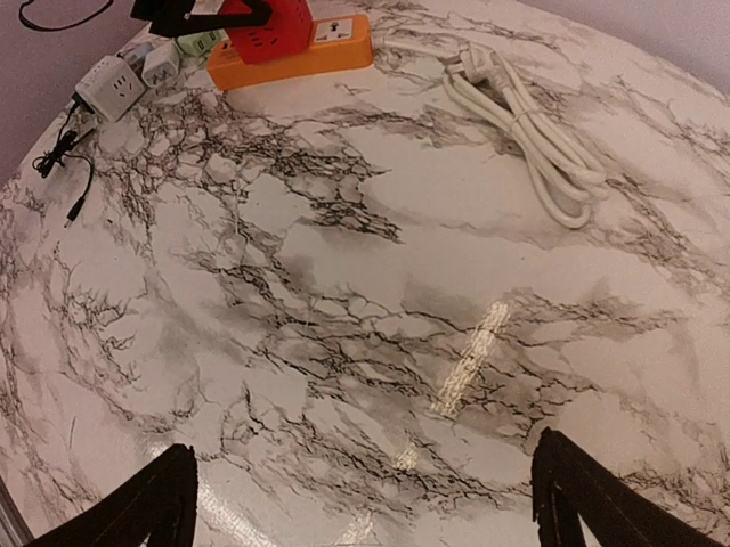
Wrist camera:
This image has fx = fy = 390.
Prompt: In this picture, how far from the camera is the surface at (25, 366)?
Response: About 27.4 centimetres from the camera.

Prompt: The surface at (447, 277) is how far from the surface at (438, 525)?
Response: Around 14.5 centimetres.

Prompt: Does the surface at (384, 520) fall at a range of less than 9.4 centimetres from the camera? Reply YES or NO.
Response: NO.

